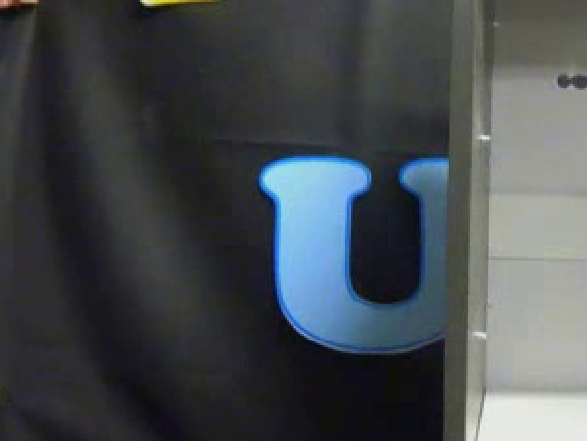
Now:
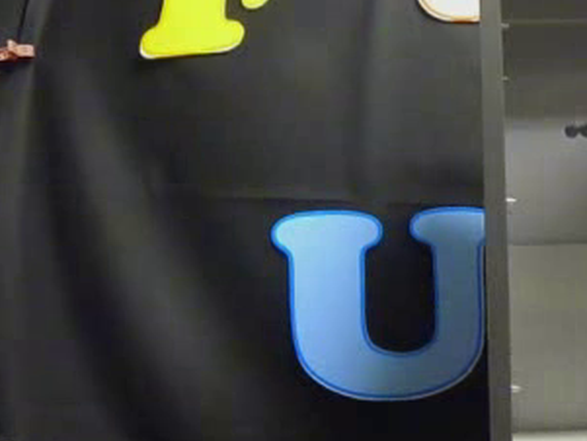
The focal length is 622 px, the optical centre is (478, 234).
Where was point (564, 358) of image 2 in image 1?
[541, 315]
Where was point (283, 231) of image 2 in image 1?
[272, 176]
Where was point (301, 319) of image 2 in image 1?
[285, 267]
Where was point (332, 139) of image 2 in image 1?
[327, 87]
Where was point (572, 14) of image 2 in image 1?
out of view
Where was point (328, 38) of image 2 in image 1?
out of view
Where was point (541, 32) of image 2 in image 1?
out of view
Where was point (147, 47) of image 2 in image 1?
out of view
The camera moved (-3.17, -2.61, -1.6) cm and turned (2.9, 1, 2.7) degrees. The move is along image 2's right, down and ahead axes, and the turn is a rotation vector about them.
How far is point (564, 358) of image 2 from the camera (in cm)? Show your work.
Same point in image 1: (541, 315)
Lens distortion: too large to triangulate
Estimated depth ~ 65.3 cm
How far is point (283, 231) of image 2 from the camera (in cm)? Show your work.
Same point in image 1: (272, 176)
Lens distortion: too large to triangulate
Estimated depth ~ 81.5 cm
